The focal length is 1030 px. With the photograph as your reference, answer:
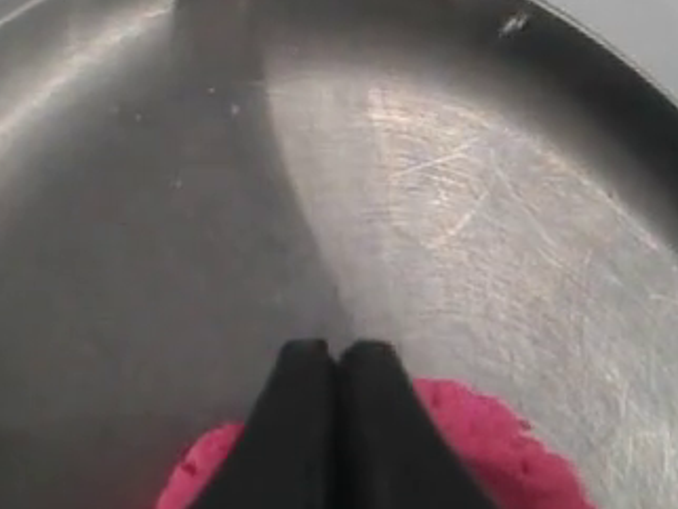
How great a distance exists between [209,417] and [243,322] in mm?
18

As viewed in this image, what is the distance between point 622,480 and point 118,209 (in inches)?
4.39

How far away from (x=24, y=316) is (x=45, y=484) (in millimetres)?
25

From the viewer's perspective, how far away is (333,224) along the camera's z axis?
0.195 meters

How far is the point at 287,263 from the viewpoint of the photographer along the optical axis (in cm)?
18.5

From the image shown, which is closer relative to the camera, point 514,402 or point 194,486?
point 194,486

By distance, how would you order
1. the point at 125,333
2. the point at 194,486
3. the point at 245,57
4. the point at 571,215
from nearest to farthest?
the point at 194,486, the point at 125,333, the point at 245,57, the point at 571,215

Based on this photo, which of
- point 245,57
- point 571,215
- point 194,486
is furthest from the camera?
point 571,215

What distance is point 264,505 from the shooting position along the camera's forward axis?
0.276 feet

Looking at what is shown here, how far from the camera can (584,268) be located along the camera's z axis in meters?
0.228

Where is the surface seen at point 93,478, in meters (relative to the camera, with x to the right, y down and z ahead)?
(-0.036, 0.032, 0.155)

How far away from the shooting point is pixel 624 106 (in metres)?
0.243

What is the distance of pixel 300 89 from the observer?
0.664ft

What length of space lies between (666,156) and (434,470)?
0.580 feet

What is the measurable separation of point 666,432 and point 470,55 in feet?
0.293

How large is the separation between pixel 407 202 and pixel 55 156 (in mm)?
72

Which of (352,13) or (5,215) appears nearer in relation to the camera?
(5,215)

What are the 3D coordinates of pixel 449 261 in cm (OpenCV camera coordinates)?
(2.2, 0.1, 20.7)

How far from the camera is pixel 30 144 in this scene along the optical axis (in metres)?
0.165

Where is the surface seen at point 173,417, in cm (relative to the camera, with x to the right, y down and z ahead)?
(-2.5, 2.5, 16.3)

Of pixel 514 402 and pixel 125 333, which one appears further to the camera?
pixel 514 402

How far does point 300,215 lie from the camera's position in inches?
7.52

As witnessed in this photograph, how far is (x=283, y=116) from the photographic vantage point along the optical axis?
0.198 meters
